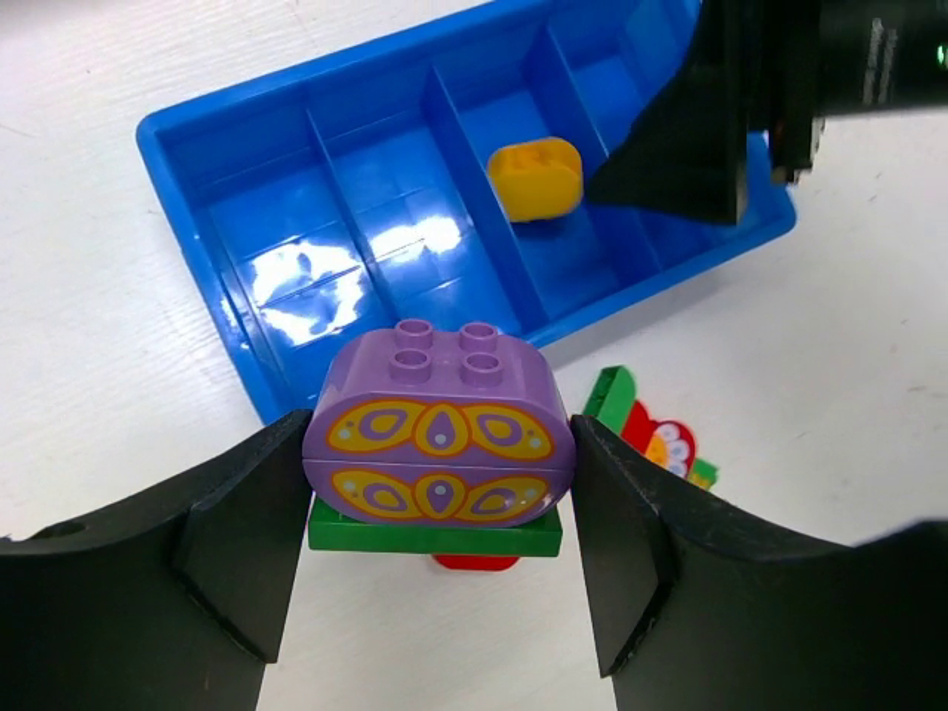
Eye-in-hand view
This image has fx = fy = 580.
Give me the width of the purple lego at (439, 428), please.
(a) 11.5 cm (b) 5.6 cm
b
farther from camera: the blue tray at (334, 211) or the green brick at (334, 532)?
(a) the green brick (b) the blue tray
b
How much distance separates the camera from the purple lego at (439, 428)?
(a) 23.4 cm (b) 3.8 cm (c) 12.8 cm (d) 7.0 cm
c
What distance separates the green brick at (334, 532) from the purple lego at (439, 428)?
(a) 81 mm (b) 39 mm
b
